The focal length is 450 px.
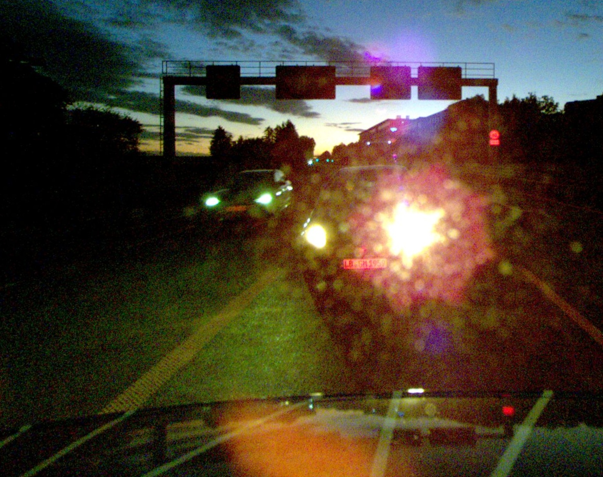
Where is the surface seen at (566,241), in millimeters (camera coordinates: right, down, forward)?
(5035, 145, 7863)

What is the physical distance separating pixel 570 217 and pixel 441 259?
5779mm

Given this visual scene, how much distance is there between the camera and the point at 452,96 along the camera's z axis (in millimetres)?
27926

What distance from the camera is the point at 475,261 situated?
22.8 ft

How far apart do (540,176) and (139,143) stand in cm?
2552

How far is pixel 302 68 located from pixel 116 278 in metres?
23.8

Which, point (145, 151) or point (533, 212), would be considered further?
point (145, 151)

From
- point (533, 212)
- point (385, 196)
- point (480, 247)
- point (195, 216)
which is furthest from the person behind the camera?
point (195, 216)

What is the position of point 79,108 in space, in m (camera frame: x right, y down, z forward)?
(-11.85, -7.15, 26.54)

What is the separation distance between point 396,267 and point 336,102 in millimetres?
26418

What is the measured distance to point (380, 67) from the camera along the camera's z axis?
28.4 meters

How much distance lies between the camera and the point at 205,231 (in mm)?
12488

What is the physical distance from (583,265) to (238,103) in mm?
27623

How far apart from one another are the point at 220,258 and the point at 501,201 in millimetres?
10689

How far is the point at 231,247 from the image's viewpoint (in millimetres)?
9956

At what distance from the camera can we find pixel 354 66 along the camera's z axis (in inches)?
1099

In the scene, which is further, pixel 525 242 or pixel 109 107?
pixel 109 107

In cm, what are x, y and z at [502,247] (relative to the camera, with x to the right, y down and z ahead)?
(369, 22, 784)

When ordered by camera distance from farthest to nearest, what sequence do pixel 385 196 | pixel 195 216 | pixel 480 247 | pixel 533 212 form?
1. pixel 195 216
2. pixel 533 212
3. pixel 480 247
4. pixel 385 196

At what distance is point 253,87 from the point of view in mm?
29430

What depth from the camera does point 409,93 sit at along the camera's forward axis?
2843 cm

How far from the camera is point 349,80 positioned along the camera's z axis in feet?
92.0

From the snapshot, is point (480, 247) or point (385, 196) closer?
point (385, 196)
